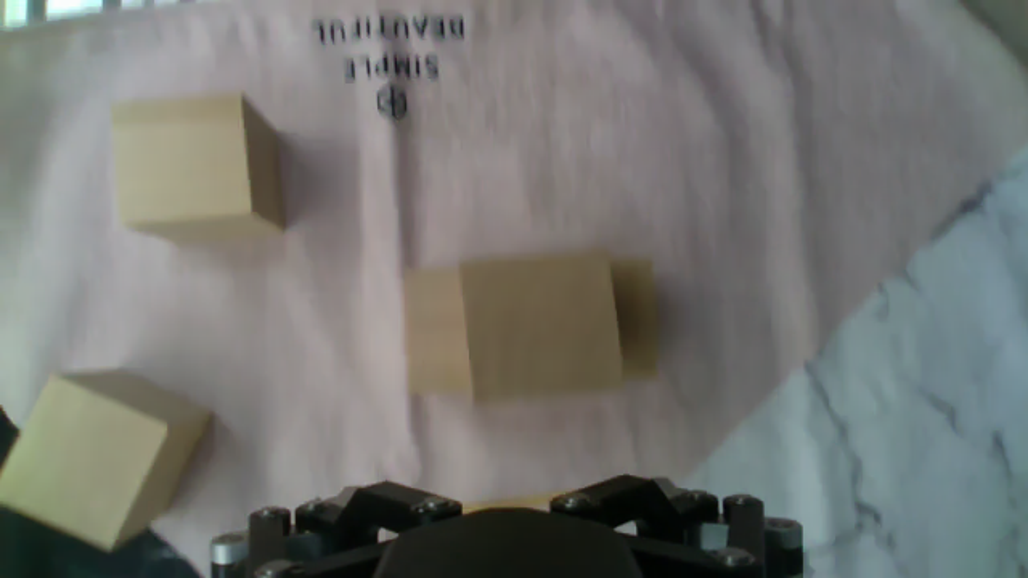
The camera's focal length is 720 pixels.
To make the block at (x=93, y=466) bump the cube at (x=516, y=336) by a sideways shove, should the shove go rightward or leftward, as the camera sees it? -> Rightward.
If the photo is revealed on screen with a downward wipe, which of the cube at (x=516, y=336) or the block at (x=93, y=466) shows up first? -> The cube.
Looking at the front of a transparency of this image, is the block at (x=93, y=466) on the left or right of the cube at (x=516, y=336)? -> Left.
